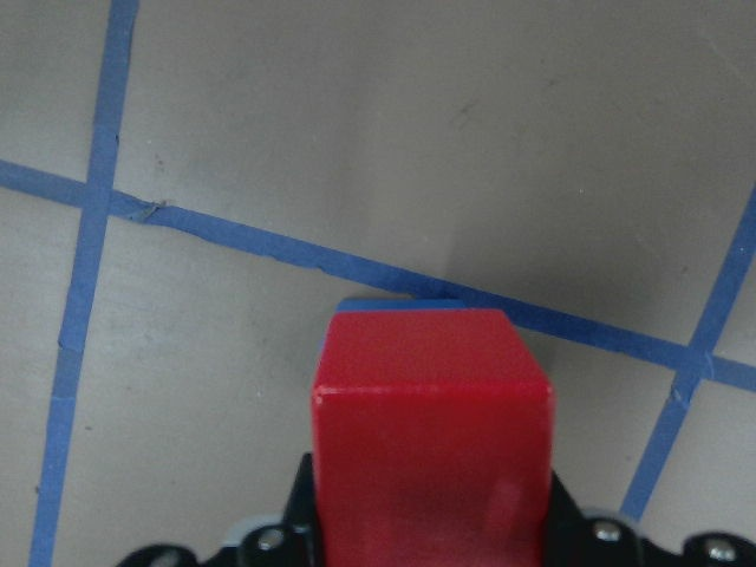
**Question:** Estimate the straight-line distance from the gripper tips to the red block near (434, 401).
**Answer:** approx 5.1 centimeters

